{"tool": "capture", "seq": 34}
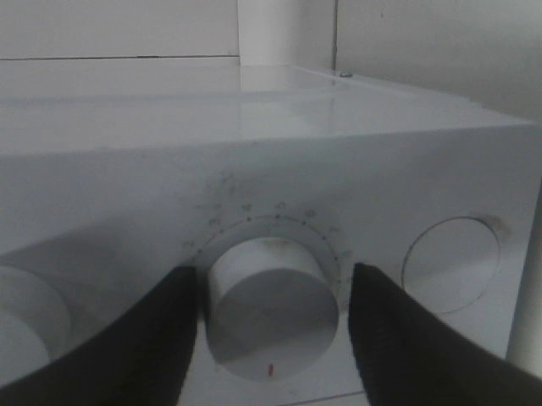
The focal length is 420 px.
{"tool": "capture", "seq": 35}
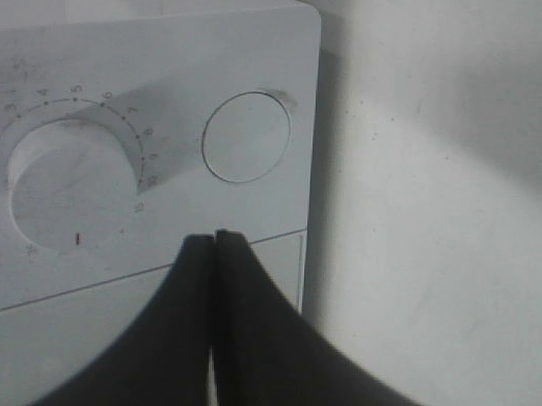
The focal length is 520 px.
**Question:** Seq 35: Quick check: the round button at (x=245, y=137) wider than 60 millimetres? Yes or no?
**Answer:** no

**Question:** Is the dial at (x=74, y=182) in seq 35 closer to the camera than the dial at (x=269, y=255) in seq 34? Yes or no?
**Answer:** no

